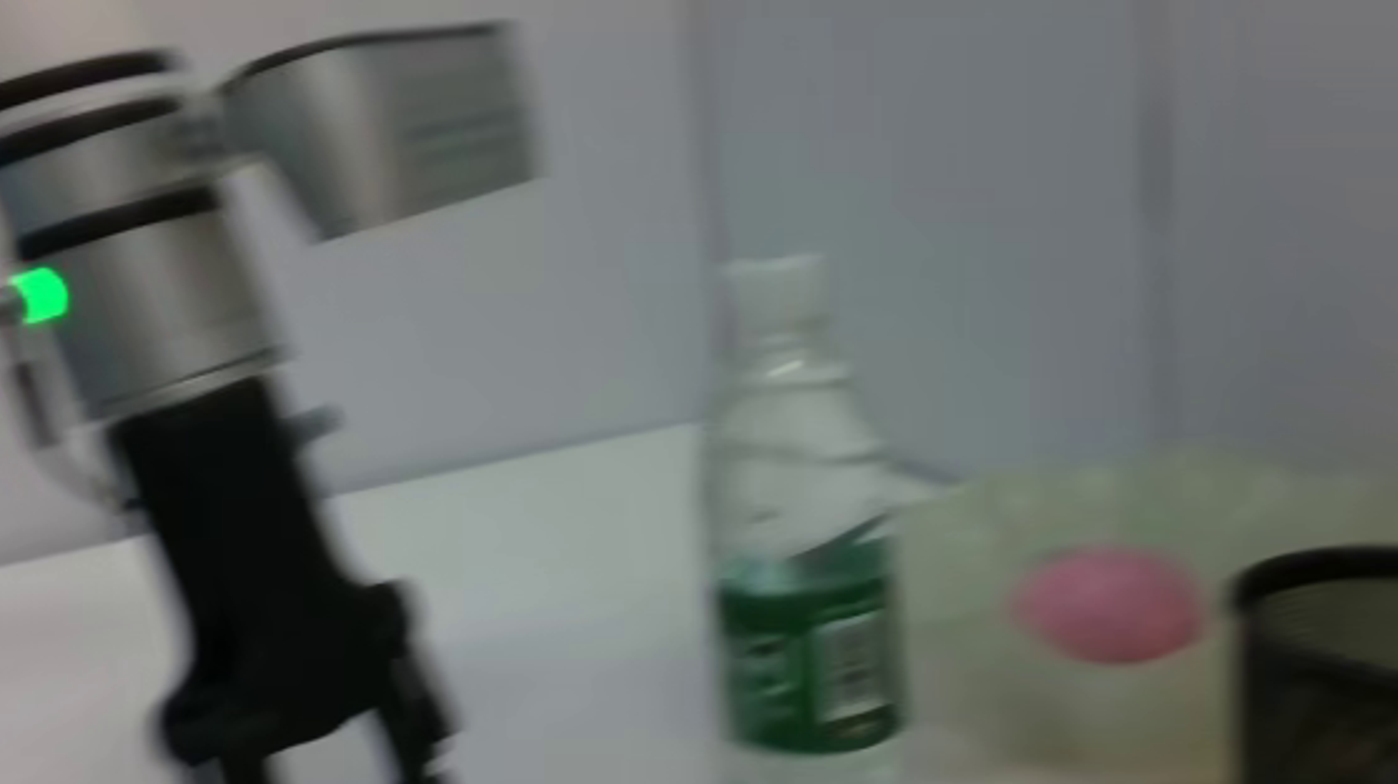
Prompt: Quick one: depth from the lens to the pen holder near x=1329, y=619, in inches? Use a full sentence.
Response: Looking through the camera, the pen holder near x=1329, y=619 is about 14.9 in away.

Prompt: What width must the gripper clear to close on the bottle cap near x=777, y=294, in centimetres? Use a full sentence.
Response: The physical width of the bottle cap near x=777, y=294 comes out to 2.8 cm.

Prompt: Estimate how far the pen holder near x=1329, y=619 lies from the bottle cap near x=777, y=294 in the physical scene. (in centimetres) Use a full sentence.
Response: The pen holder near x=1329, y=619 lies at a distance from the bottle cap near x=777, y=294 of about 16.8 cm.

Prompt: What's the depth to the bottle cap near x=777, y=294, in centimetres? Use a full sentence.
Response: Along the camera's viewing axis, the bottle cap near x=777, y=294 is 43.8 cm out.

